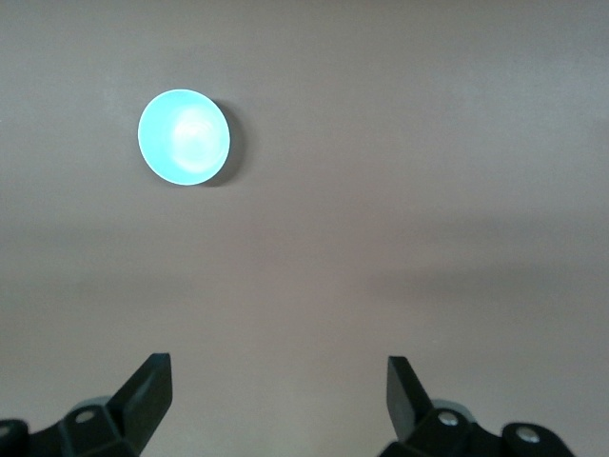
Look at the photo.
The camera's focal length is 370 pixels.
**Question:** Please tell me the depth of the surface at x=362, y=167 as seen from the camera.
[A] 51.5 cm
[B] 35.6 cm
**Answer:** [A] 51.5 cm

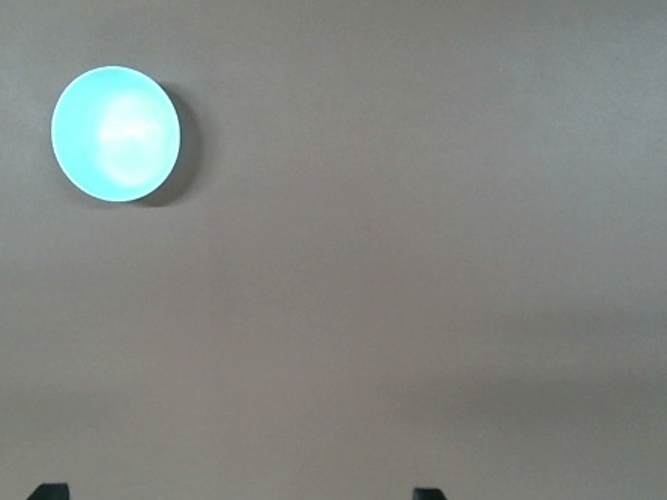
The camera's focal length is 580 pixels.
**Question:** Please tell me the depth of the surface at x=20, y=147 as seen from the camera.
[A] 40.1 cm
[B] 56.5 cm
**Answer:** [B] 56.5 cm

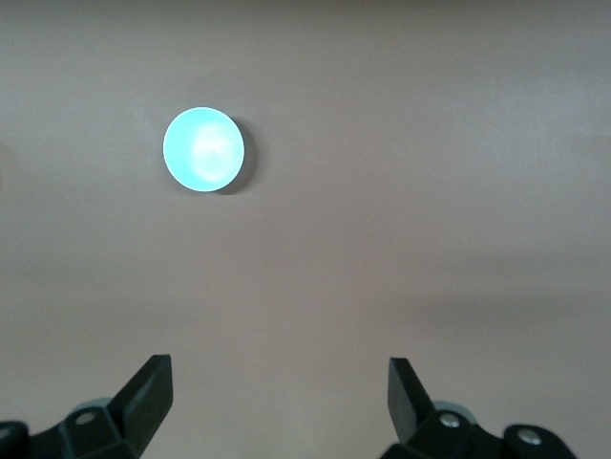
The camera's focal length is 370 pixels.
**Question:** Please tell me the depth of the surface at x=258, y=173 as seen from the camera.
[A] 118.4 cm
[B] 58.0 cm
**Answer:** [B] 58.0 cm

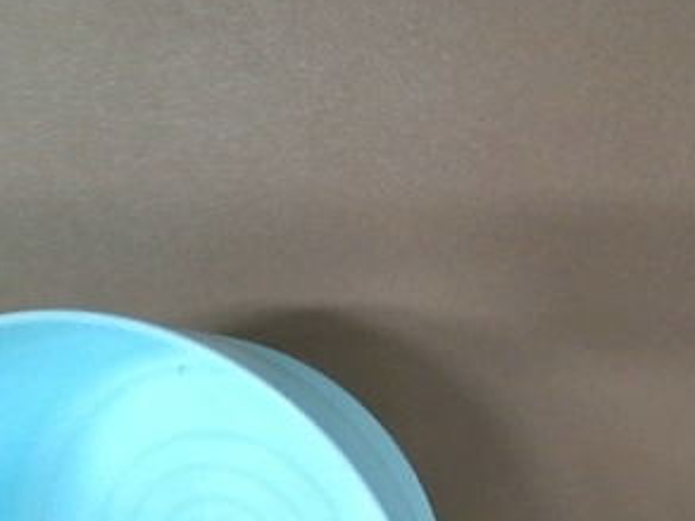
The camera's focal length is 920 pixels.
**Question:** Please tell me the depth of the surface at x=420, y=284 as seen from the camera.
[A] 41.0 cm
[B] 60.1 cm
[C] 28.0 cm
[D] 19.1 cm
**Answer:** [D] 19.1 cm

